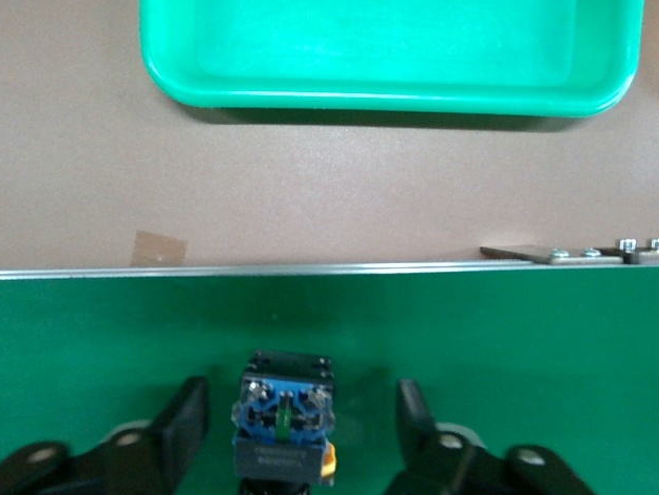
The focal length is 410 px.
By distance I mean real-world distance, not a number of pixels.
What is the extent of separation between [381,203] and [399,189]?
0.043 ft

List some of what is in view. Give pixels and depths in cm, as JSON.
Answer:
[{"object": "button", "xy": [284, 409], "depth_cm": 13.3}]

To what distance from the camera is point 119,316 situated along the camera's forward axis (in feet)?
0.54

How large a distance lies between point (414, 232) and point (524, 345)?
89 mm

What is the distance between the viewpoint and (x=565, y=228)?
0.783 ft

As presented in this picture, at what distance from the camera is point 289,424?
132 millimetres

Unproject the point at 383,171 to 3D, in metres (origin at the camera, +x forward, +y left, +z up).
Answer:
(0.232, -0.031, 0.043)

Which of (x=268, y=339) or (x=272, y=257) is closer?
(x=268, y=339)

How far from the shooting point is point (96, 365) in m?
0.17

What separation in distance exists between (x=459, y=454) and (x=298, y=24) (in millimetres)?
219

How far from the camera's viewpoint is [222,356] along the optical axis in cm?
16.7

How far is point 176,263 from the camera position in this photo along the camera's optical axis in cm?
23.3

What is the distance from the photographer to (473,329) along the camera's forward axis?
0.17 m

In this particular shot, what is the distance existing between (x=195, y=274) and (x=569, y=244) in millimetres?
212

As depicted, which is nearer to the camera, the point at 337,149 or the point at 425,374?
the point at 425,374

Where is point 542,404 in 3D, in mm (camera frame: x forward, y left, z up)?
(175, -93, -68)

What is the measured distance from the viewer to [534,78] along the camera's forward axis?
22.9cm

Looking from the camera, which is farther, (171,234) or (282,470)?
(171,234)
